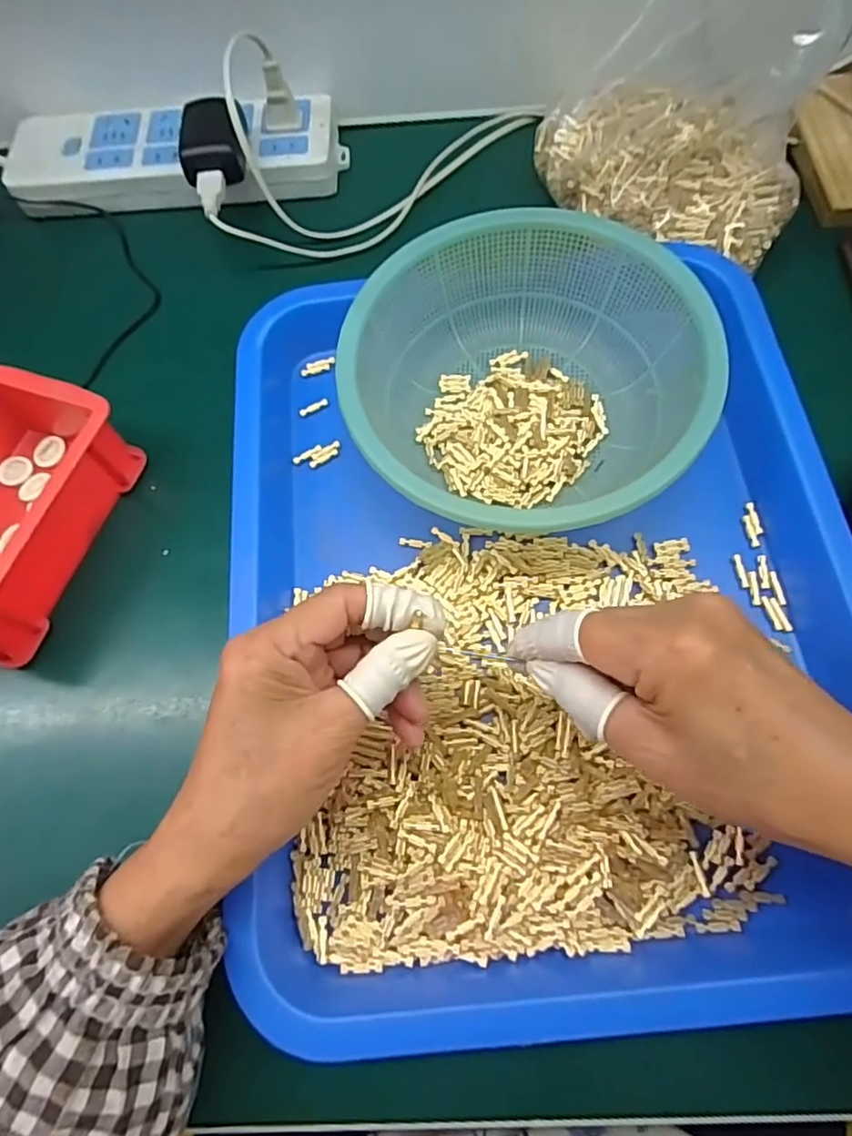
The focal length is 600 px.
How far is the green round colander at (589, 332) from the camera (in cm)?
32.8
